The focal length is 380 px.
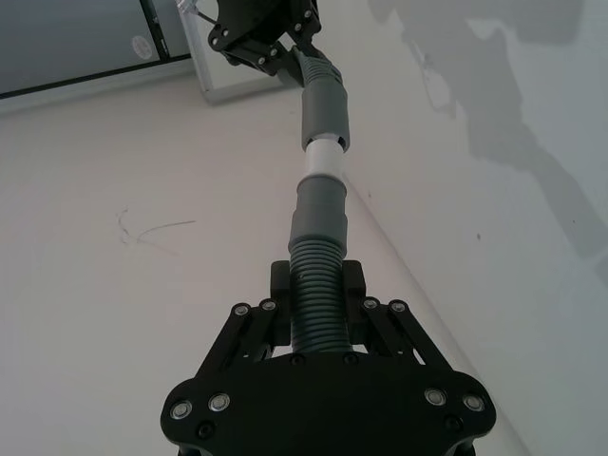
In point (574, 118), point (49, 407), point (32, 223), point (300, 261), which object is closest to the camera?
point (300, 261)

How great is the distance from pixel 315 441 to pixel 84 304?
492mm

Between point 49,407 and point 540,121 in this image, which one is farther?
point 49,407

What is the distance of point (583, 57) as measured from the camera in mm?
209

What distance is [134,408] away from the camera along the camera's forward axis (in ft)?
1.30

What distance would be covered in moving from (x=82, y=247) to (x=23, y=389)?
0.20 metres

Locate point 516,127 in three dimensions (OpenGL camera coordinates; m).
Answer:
(0.152, 0.073, -0.264)

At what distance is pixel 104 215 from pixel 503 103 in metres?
0.57

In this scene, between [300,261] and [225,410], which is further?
[300,261]

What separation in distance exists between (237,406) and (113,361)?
40.9 centimetres

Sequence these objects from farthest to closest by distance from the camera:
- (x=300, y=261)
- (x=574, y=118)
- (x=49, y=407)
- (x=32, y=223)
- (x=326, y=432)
(x=32, y=223) > (x=49, y=407) > (x=574, y=118) > (x=300, y=261) > (x=326, y=432)

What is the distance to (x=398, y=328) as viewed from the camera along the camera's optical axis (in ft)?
0.43

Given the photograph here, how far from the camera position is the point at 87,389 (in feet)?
1.35

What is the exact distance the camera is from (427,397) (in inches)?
3.83

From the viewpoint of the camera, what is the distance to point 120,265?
0.52 m

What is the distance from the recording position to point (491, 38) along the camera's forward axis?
276mm

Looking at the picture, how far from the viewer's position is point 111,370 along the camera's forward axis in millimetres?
424

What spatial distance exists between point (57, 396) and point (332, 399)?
443 millimetres

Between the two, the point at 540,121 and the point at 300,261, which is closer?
the point at 300,261

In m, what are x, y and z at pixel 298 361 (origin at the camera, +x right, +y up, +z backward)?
(-0.001, -0.037, -0.106)

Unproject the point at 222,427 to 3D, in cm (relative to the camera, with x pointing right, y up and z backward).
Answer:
(-1.9, -4.8, -8.9)

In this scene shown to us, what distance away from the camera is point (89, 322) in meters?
0.47

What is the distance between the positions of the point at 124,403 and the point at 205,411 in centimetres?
37.7
